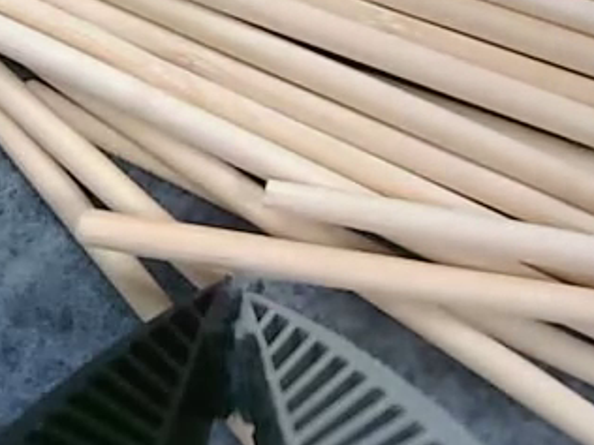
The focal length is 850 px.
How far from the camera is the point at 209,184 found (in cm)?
12.9

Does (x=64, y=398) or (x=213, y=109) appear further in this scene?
(x=213, y=109)

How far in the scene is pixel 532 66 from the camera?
129 mm

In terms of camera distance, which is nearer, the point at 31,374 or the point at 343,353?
the point at 343,353

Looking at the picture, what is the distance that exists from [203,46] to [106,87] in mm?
16

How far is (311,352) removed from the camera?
11.1 cm

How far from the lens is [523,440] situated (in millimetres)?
134

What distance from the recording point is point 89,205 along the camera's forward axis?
13.3cm

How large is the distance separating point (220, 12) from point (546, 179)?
55 mm

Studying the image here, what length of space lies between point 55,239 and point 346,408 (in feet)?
0.200

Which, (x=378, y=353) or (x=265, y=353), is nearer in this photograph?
(x=265, y=353)

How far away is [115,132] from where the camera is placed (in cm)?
13.2

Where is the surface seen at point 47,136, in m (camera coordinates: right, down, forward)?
(-0.039, -0.014, 0.131)

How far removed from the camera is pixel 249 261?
12.1 centimetres

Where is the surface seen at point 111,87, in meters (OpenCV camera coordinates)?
(-0.027, -0.020, 0.124)

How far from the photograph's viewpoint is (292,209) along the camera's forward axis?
121 mm

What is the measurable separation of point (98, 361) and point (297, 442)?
0.030 metres

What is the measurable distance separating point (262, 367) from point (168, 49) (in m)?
0.051

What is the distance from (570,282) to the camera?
0.127 m

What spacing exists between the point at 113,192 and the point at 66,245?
0.014m

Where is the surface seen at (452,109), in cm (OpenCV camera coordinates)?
(2.4, -1.7, 13.1)
